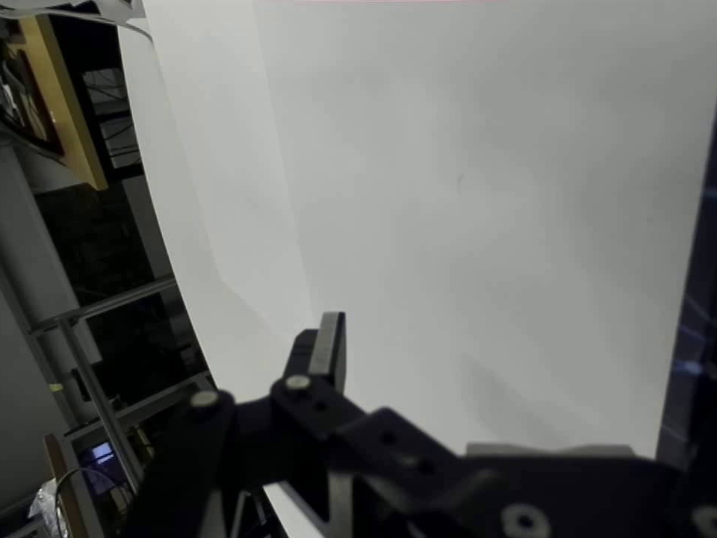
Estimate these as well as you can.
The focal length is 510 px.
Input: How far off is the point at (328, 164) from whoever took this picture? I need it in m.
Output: 0.236 metres
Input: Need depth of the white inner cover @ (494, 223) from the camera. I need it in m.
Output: 0.181 metres
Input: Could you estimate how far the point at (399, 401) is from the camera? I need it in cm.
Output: 27.0 centimetres
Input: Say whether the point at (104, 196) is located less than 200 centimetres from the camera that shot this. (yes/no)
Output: no
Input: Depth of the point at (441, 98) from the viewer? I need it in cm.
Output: 17.7 centimetres
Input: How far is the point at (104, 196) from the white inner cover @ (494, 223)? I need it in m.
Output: 4.561 metres
